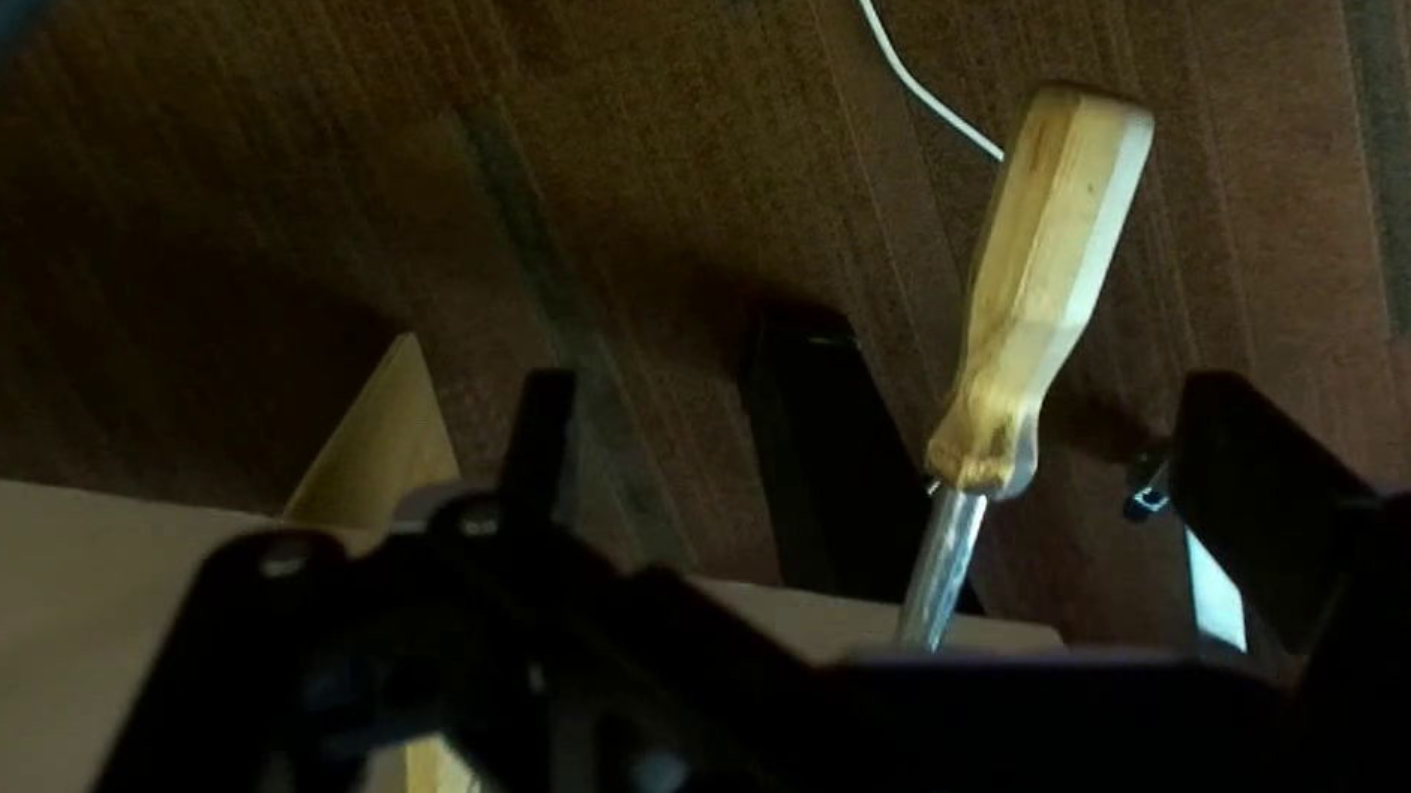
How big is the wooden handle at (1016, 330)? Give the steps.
Physical size ≈ 12.1 cm
Edge pixels: (963, 487), (1098, 95)
Size in pixels = √((1098 − 963)² + (487 − 95)²) = 415 px
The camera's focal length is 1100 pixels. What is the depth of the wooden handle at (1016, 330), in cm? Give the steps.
Depth = focal length × physical size ÷ size in pixels = 1100 × 12.1 ÷ 415 = 32.1 cm
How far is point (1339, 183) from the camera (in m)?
1.208
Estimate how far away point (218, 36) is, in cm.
109.6
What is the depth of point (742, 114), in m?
1.150
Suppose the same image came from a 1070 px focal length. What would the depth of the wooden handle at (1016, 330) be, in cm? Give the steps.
Depth = focal length × physical size ÷ size in pixels = 1070 × 12.1 ÷ 415 = 31.2 cm
